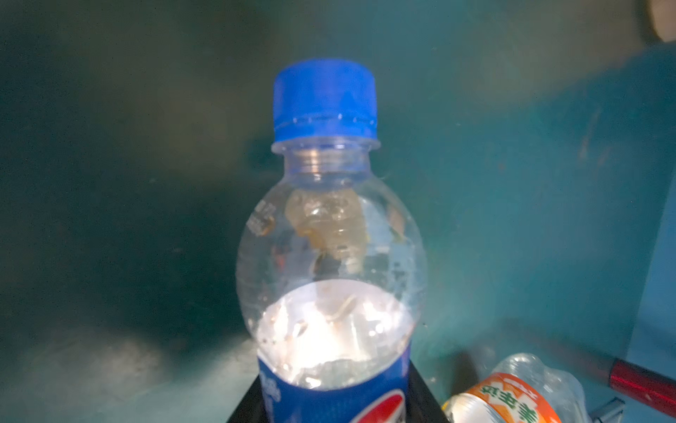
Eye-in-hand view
Along the viewing direction, how far away is point (586, 329)?
a. 14.4 cm b. 6.7 cm c. 30.9 cm d. 66.1 cm
Answer:
c.
does point (99, 200) exceed 20 cm in distance from the camera
a. No b. Yes
Answer:
a.
What is the direct line distance between point (229, 372) and point (438, 16)?
a. 21.3 cm b. 11.3 cm c. 6.0 cm
Answer:
a.
Point (438, 16) further away than point (229, 372)?
a. Yes b. No
Answer:
a.
